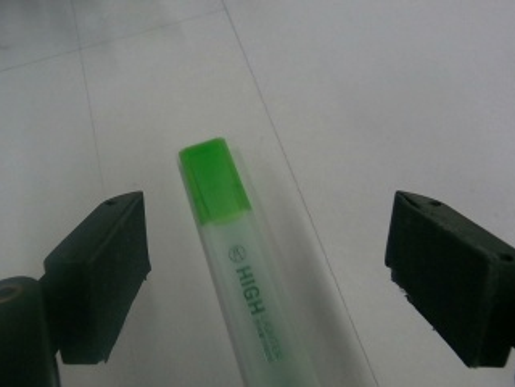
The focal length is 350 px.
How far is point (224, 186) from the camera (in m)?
0.155
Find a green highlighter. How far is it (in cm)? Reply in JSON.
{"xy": [276, 365], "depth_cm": 12.7}
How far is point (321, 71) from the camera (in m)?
0.193
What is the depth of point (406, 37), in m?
0.199
